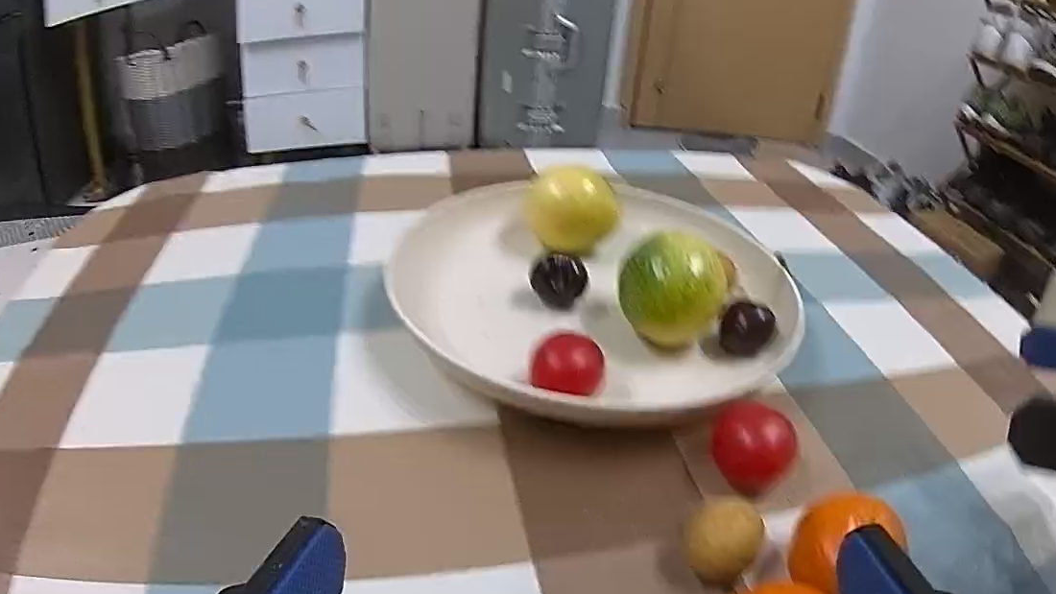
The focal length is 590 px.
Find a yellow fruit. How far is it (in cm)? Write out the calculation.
Location: (725, 533)
Opposite edges: (692, 570), (754, 508)
Apparent span = sqrt((754 - 692)^2 + (570 - 508)^2) = 88 px
Real span ≈ 2.7 cm
Depth = focal length * real span / apparent span = 590 * 2.7 / 88 = 18.1 cm
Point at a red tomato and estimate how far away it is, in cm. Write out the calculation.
Location: (751, 438)
Opposite edges: (720, 413), (782, 475)
Apparent span = sqrt((782 - 720)^2 + (475 - 413)^2) = 88 px
Real span ≈ 3.1 cm
Depth = focal length * real span / apparent span = 590 * 3.1 / 88 = 20.8 cm
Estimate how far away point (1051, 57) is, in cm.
99.3
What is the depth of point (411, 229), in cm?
28.3
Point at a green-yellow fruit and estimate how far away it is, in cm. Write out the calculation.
Location: (569, 203)
Opposite edges: (539, 174), (599, 240)
Apparent span = sqrt((599 - 539)^2 + (240 - 174)^2) = 89 px
Real span ≈ 4.8 cm
Depth = focal length * real span / apparent span = 590 * 4.8 / 89 = 31.8 cm
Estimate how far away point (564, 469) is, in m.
0.210
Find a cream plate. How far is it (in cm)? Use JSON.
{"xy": [458, 277], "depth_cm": 29.4}
